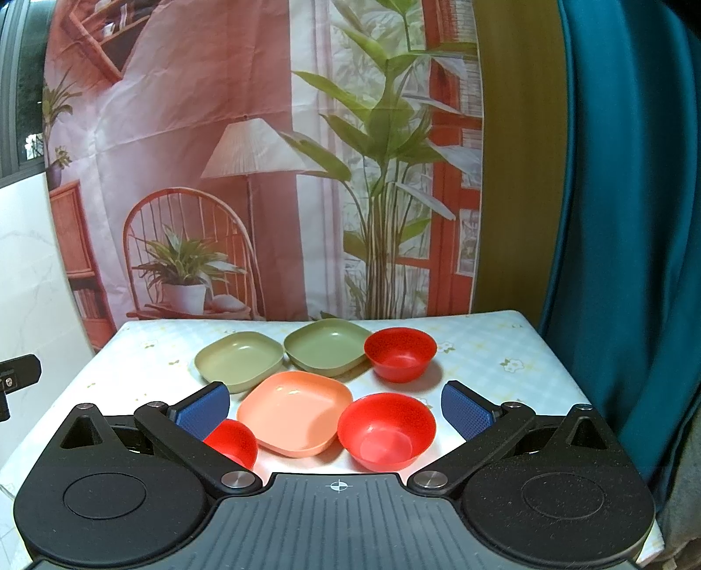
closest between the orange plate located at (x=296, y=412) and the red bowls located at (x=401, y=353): the orange plate
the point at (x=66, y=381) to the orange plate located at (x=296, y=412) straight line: 46 in
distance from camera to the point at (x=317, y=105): 23 in
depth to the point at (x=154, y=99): 23 in
